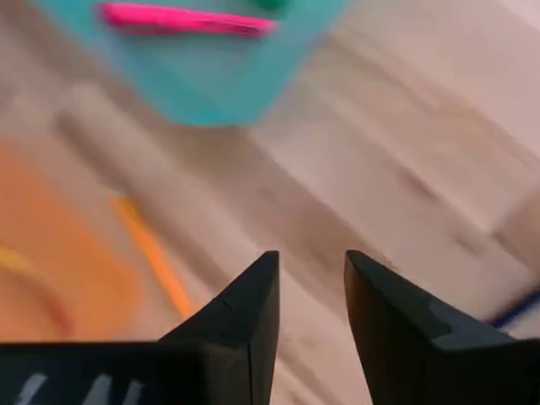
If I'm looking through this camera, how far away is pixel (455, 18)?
around 18.9 cm
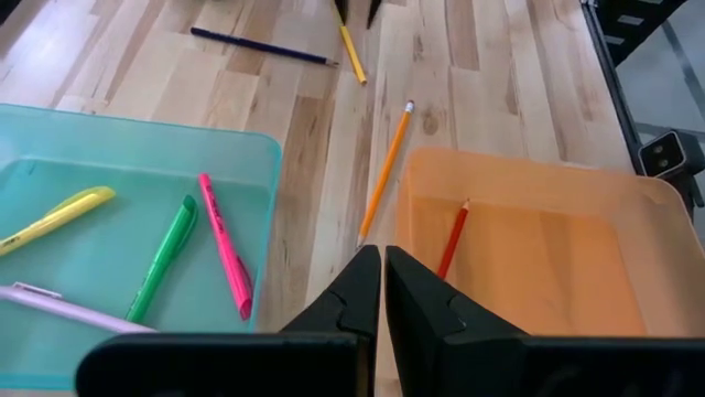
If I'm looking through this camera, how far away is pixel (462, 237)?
around 33.9 cm
